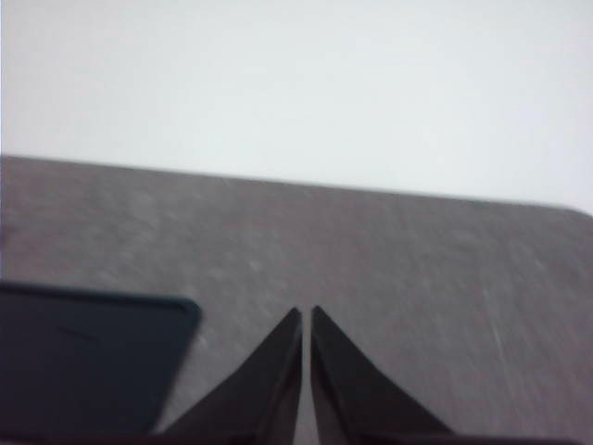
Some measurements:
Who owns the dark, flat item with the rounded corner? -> I can't tell from the photo who owns it.
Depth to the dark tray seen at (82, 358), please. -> 36.0 centimeters
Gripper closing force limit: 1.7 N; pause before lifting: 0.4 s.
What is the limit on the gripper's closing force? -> 1.7 N
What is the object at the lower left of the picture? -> It is a dark, flat, tray-like object with a rounded corner.
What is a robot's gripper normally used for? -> Grasping and holding things
